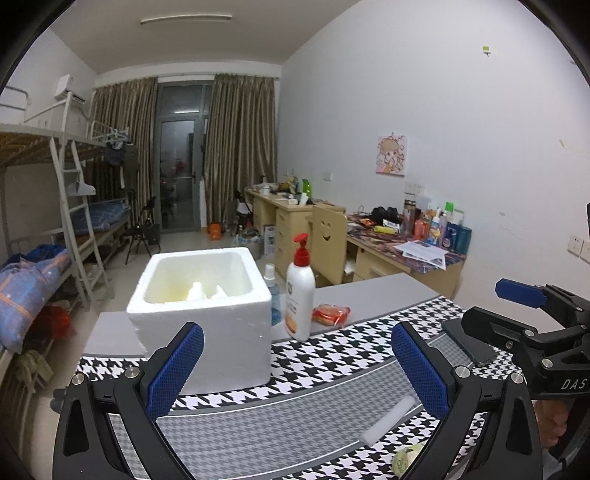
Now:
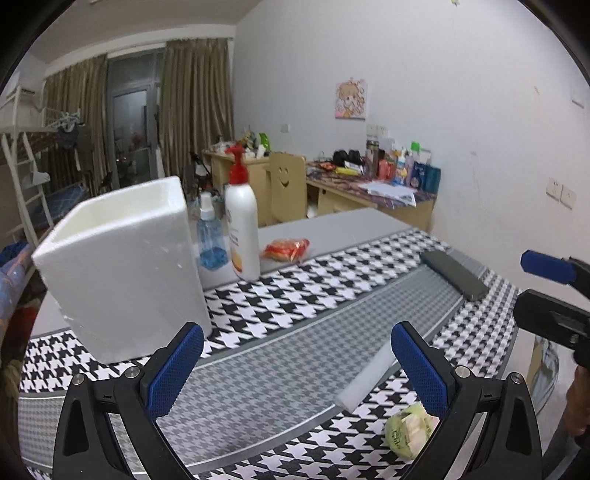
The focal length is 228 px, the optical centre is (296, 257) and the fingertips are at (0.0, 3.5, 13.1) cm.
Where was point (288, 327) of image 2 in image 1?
[329, 381]
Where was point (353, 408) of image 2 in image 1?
[371, 444]
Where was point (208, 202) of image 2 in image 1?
[271, 272]
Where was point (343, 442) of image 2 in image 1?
[362, 467]
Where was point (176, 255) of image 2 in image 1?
[260, 329]
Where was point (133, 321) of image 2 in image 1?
[212, 369]
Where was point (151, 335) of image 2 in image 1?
[224, 378]
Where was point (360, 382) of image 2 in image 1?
[379, 426]
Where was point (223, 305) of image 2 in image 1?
[278, 359]
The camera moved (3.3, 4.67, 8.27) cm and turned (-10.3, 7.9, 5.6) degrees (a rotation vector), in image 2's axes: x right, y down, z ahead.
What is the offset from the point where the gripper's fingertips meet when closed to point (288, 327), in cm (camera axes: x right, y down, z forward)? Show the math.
In image 1: (329, 381)
Lens distortion: too large to triangulate
Estimated depth ≈ 27.4 cm
Right of the camera ≈ -1.1 cm
Down from the camera ≈ 8.8 cm
Offset = (right, down, depth) - fingertips = (-1.1, 8.8, 27.4) - (0.0, 3.5, 13.1) = (-1.1, 5.3, 14.3) cm
If I closed now, would that point be between the fingertips? no
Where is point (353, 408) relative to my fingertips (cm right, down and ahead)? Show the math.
In image 1: (371, 444)
Lens distortion: too large to triangulate
Estimated depth ≈ 17.6 cm
Right of the camera ≈ 5.3 cm
Down from the camera ≈ 14.3 cm
Offset = (right, down, depth) - fingertips = (5.3, 14.3, 17.6) - (0.0, 3.5, 13.1) = (5.3, 10.8, 4.5) cm
If I closed now, would that point be between the fingertips? no
